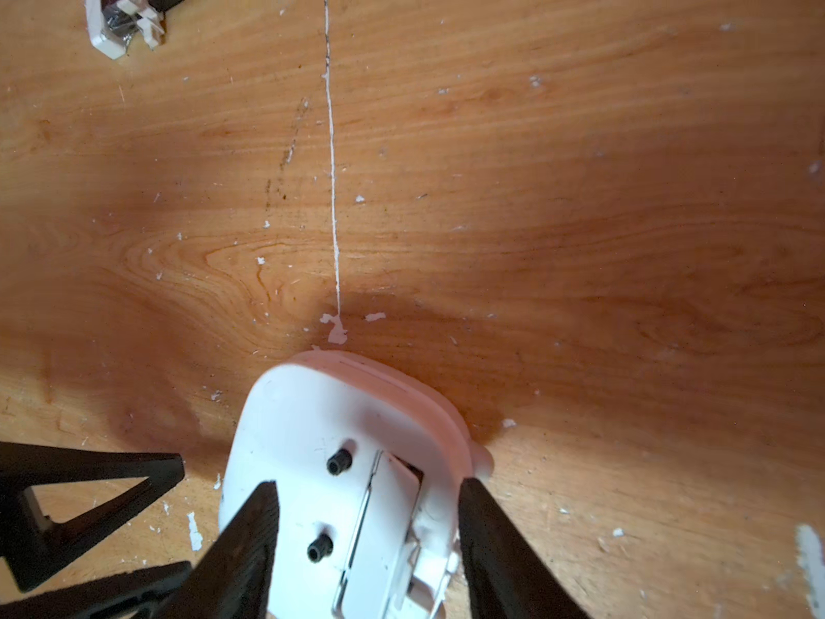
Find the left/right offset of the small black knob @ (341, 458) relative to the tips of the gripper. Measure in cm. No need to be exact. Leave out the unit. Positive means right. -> -1
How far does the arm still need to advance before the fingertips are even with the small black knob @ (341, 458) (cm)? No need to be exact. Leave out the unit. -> 2
